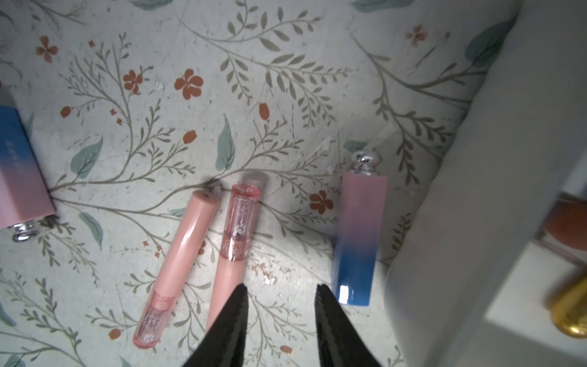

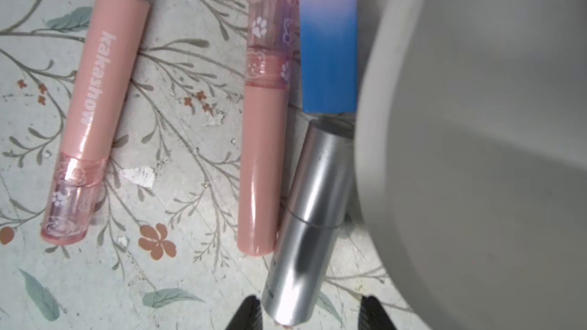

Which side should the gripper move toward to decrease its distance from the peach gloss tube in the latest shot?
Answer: left
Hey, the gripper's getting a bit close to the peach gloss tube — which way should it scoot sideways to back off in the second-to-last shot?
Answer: right
